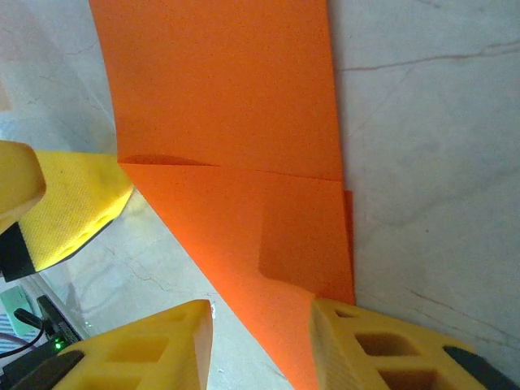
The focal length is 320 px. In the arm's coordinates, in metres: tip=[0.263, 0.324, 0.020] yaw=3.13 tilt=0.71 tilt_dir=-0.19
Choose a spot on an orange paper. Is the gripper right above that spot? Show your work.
Orange paper: pixel (223, 84)
Where the gripper would land: (280, 300)
Error right in the image ≈ -0.019 m
Error up in the image ≈ 0.064 m
Image right, in the arm's axes = (cos(yaw), sin(yaw)) = (cos(3.13), sin(3.13)) = (-1.000, 0.012)
Image up, in the arm's axes = (-sin(yaw), cos(yaw)) = (-0.012, -1.000)
Move = error right × image right + error up × image up = -0.019 × (-1.000, 0.012) + 0.064 × (-0.012, -1.000) = (0.018, -0.064) m
Goal = tip + move = (0.263, 0.324) + (0.018, -0.064) = (0.281, 0.260) m
Distance to move = √(0.018² + (-0.064)²) = 0.066 m
Lined up (within 0.02 m)? 0.066 ≥ 0.02, so no
